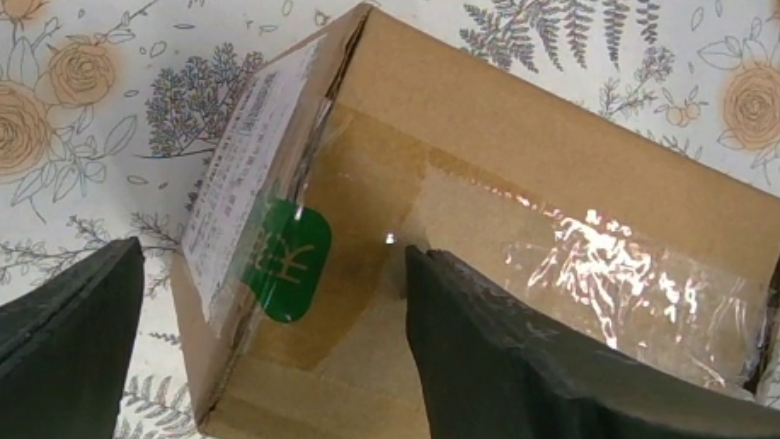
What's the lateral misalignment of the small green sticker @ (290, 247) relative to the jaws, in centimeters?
right by 0.4 cm

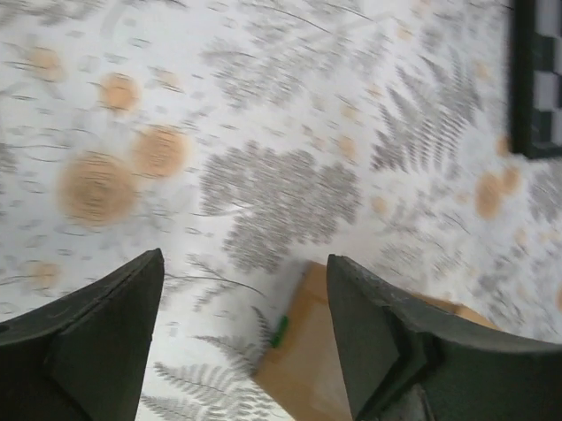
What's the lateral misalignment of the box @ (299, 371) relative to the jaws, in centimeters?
right by 3.3 cm

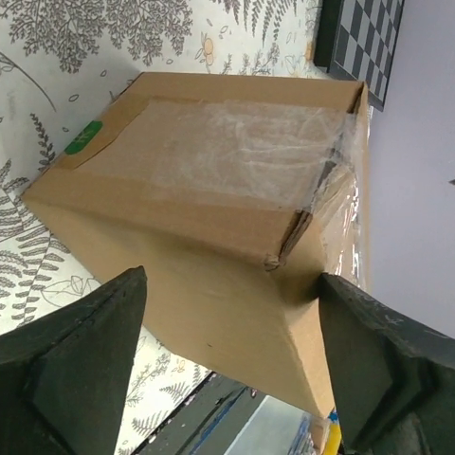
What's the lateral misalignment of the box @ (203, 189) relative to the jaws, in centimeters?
left by 1.0 cm

